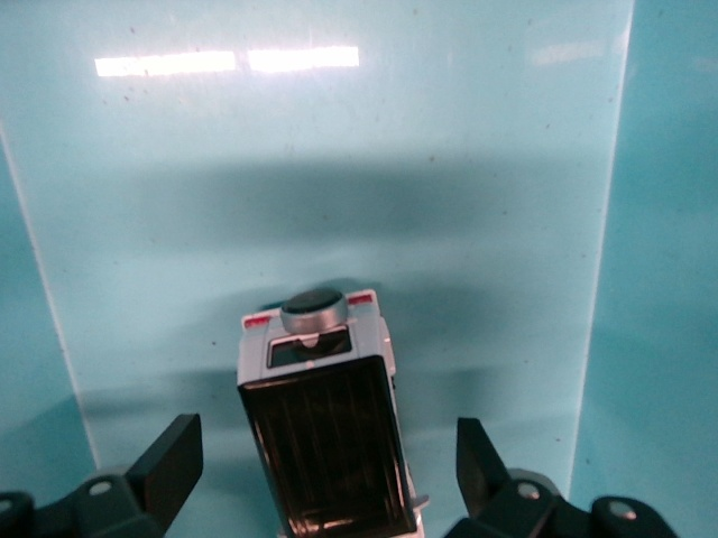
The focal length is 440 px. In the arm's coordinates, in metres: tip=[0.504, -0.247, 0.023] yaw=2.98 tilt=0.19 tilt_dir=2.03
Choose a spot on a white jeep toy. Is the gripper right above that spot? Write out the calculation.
White jeep toy: pixel (325, 430)
Going straight down, the gripper lands at: (333, 428)
Error right in the image ≈ -0.003 m
Error up in the image ≈ 0.020 m
Image right, in the arm's axes = (cos(yaw), sin(yaw)) = (cos(2.98), sin(2.98)) = (-0.987, 0.161)
Image up, in the arm's axes = (-sin(yaw), cos(yaw)) = (-0.161, -0.987)
Move = error right × image right + error up × image up = -0.003 × (-0.987, 0.161) + 0.020 × (-0.161, -0.987) = (0.000, -0.020) m
New position = tip + move = (0.504, -0.247) + (0.000, -0.020) = (0.504, -0.267) m
Distance to move = √(0.000² + (-0.020)²) = 0.02000 m
Lined up (within 0.02 m)? 0.02000 ≥ 0.02, so no
